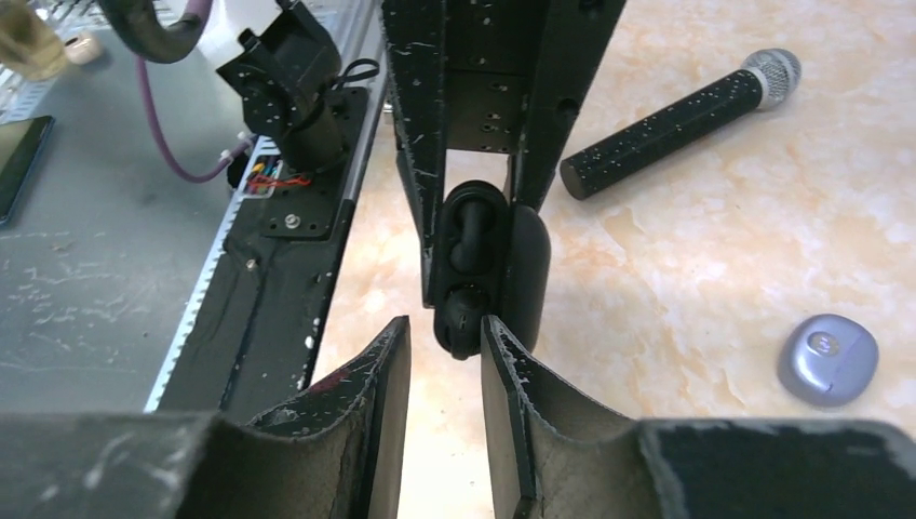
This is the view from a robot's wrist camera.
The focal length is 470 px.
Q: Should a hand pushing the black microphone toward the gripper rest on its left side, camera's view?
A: no
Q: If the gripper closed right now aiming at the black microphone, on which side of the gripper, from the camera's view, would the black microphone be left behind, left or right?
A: right
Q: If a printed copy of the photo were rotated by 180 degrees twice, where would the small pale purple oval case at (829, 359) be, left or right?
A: right
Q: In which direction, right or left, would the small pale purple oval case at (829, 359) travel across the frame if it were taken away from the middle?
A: right
